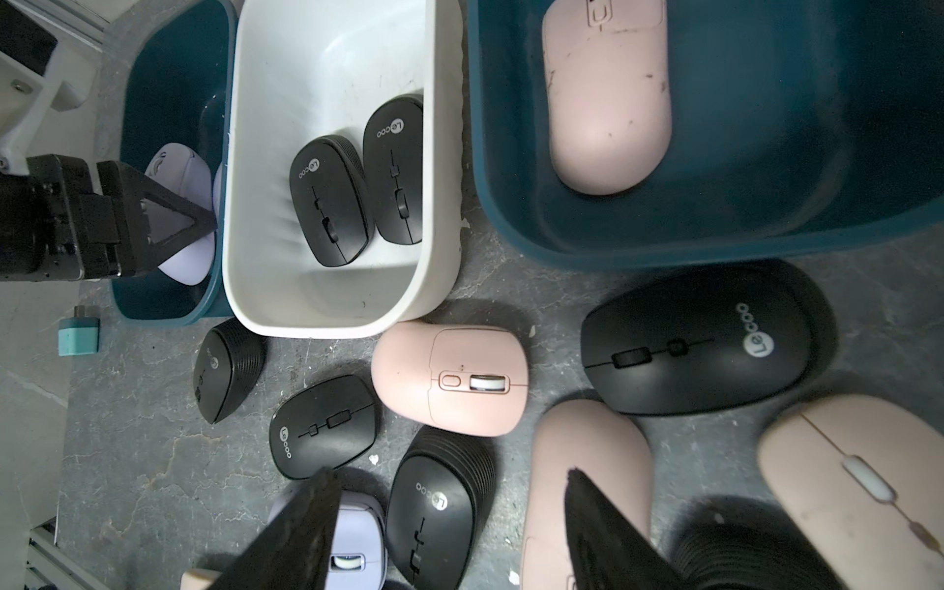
Assuming the camera doesn't move, which way should the white bin at pixel (329, 58) be pushed sideways so it sits in the horizontal centre of the image?
A: right
B: left
Answer: A
Tell me if the pale pink oval mouse at pixel (447, 373) is up or down from the black mouse at pixel (444, 480) in this photo.
A: up
B: down
Answer: A
In this photo, which way must the pale pink oval mouse at pixel (447, 373) travel vertically to reach the white bin at pixel (329, 58): up or down?
A: up
B: down
Answer: A
Imagine the robot picked up the white bin at pixel (329, 58) and placed it at the pale pink oval mouse at pixel (447, 373). Would it have moved the object closer to the camera or farther from the camera?
A: closer
B: farther
Answer: A
depth check: moving the white bin at pixel (329, 58) to the black mouse at pixel (444, 480), does it go closer to the camera or farther from it?
A: closer
B: farther
Answer: A
